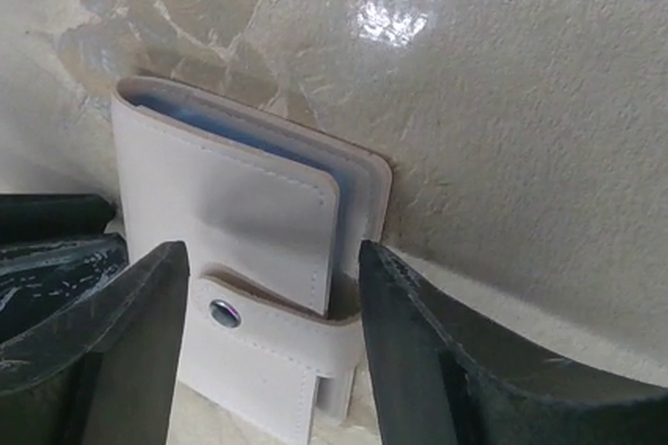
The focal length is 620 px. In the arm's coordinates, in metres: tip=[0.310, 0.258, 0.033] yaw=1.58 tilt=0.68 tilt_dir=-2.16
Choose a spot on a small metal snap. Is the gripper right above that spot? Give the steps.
Small metal snap: at (223, 312)
Spot straight below the gripper: (275, 249)
Offset right in the image ~ -0.017 m
Offset up in the image ~ -0.028 m
Image right, in the arm's axes = (cos(yaw), sin(yaw)) = (cos(1.58), sin(1.58)) = (-0.009, 1.000)
Image up, in the arm's axes = (-sin(yaw), cos(yaw)) = (-1.000, -0.009)
Move = offset right * image right + offset up * image up = -0.017 * (-0.009, 1.000) + (-0.028) * (-1.000, -0.009) = (0.028, -0.017) m
Target = tip + move = (0.310, 0.258) + (0.028, -0.017) = (0.338, 0.241) m
Distance to move = sqrt(0.028**2 + (-0.017)**2) = 0.033 m
Lined up (within 0.02 m)? 0.033 >= 0.02, so no
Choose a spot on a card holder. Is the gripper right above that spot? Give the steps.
Card holder: at (272, 201)
Spot straight below the gripper: (275, 249)
Offset right in the image ~ -0.001 m
Offset up in the image ~ 0.014 m
Image right, in the arm's axes = (cos(yaw), sin(yaw)) = (cos(1.58), sin(1.58)) = (-0.009, 1.000)
Image up, in the arm's axes = (-sin(yaw), cos(yaw)) = (-1.000, -0.009)
Move = offset right * image right + offset up * image up = -0.001 * (-0.009, 1.000) + 0.014 * (-1.000, -0.009) = (-0.014, -0.001) m
Target = tip + move = (0.310, 0.258) + (-0.014, -0.001) = (0.296, 0.257) m
Distance to move = sqrt((-0.014)**2 + (-0.001)**2) = 0.014 m
Lined up (within 0.02 m)? 0.014 < 0.02, so yes
